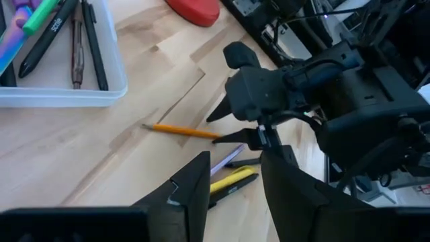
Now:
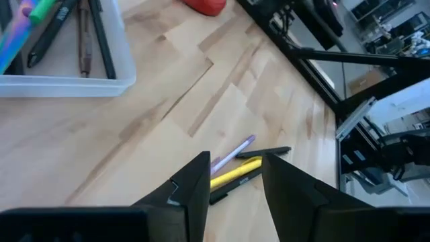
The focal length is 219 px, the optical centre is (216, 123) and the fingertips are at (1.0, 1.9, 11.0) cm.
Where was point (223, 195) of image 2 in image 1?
[212, 204]
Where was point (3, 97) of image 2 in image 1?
out of view
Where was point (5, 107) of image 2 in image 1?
out of view
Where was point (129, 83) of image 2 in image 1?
[120, 94]
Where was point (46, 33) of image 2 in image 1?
[39, 44]
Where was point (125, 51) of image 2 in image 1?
[118, 63]
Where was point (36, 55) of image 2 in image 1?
[28, 65]
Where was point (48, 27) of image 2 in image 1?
[41, 37]
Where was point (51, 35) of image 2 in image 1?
[44, 45]
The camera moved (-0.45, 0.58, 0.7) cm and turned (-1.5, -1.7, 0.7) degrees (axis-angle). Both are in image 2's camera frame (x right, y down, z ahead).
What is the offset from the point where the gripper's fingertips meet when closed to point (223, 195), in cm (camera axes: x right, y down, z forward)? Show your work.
Same point in image 1: (212, 204)
Lens distortion: small
Corrected for the turn = (212, 204) rotated by (1.5, 1.7, -0.7) degrees = (219, 198)
Disparity in x = 219 - 223 = -4 px, too small to triangulate
Depth ≈ 26.6 cm
Right of the camera = (x - centre x) * depth / focal length = (223 - 216) * 26.6 / 219 = 0.9 cm
Down from the camera = (y - centre y) * depth / focal length = (195 - 123) * 26.6 / 219 = 8.7 cm
Offset = (right, down, depth) - fingertips = (0.9, 8.7, 26.6) - (1.0, 1.9, 11.0) = (-0.1, 6.8, 15.6) cm
Between the fingers? no
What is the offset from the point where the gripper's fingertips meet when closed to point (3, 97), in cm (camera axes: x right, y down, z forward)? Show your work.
Same point in image 1: out of view, so can't triangulate
Depth ≈ 17.8 cm
Right of the camera ≈ -17.6 cm
Down from the camera ≈ -2.2 cm
Offset = (right, down, depth) - fingertips = (-17.6, -2.2, 17.8) - (1.0, 1.9, 11.0) = (-18.6, -4.1, 6.8) cm
Between the fingers? no
